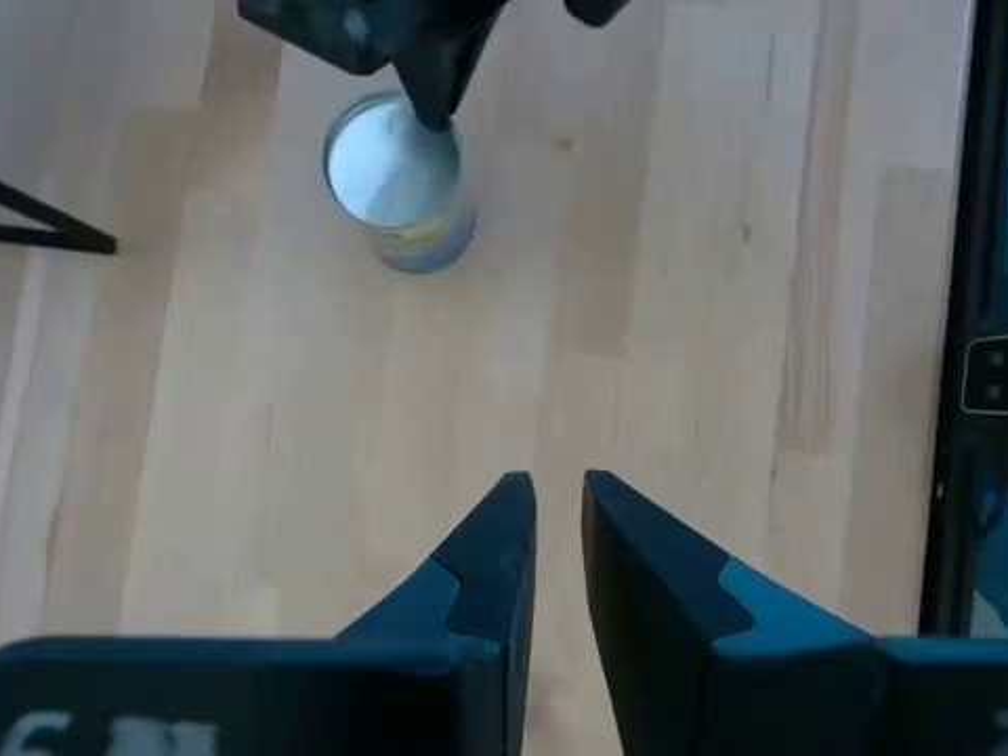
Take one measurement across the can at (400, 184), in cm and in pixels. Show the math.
Actual size ≈ 6.1 cm
Endpoints: (356, 220), (456, 140)
Size in the image = √((456 − 356)² + (220 − 140)²) = 128 px
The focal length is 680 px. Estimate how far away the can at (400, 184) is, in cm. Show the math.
Depth = focal length × actual size ÷ size in the image = 680 × 6.1 ÷ 128 = 32.4 cm
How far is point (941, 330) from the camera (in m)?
0.41
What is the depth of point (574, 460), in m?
0.41
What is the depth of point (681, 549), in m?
0.08
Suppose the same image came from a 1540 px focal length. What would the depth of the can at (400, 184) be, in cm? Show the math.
Depth = focal length × actual size ÷ size in the image = 1540 × 6.1 ÷ 128 = 73.4 cm
